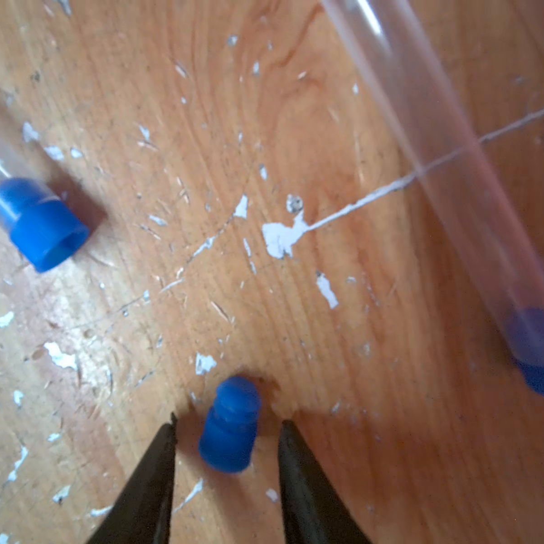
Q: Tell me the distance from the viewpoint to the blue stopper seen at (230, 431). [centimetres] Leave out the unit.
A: 8.5
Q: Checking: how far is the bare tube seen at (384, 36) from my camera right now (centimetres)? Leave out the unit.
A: 8.1
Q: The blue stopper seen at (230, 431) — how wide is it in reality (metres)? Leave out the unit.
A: 0.015
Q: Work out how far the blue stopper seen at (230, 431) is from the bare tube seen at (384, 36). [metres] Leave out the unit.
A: 0.108
